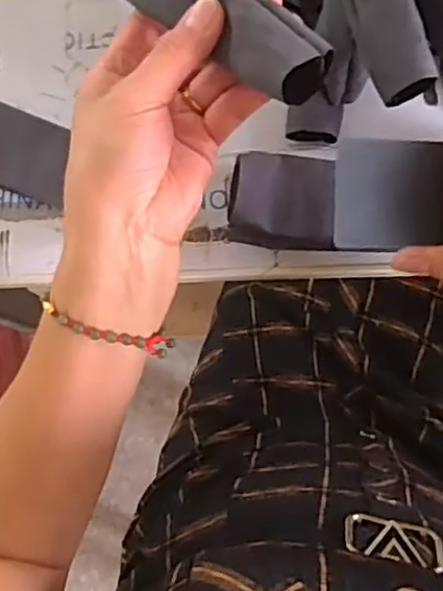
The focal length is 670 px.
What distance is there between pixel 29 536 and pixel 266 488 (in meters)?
0.170

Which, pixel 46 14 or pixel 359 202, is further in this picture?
pixel 46 14

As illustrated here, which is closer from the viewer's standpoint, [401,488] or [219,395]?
[401,488]

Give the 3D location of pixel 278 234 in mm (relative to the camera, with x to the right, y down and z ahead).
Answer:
(33, -35, 392)

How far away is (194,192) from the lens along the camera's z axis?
335 mm

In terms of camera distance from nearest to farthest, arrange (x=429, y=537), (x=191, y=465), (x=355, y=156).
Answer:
(x=355, y=156)
(x=429, y=537)
(x=191, y=465)

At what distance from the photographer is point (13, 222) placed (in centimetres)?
43.6

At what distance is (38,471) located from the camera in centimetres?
35.6

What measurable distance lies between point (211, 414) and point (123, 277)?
12.52 inches

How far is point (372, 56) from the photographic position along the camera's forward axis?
0.374 meters

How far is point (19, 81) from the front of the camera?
451 millimetres

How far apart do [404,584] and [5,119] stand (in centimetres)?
34.8

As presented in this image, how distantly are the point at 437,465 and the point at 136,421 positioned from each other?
67.6 cm

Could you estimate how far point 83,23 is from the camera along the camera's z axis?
0.455m

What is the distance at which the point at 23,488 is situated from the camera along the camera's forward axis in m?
0.357

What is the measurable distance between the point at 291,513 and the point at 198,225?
0.637 feet

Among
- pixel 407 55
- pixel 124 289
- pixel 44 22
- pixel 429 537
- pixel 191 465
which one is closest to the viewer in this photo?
pixel 124 289

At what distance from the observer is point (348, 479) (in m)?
0.469

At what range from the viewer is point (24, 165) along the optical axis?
42.9 cm

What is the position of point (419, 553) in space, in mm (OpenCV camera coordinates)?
(119, 155, 395)

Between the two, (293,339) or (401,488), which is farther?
(293,339)

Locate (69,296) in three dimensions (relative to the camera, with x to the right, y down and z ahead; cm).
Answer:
(-7.3, 0.1, 32.2)
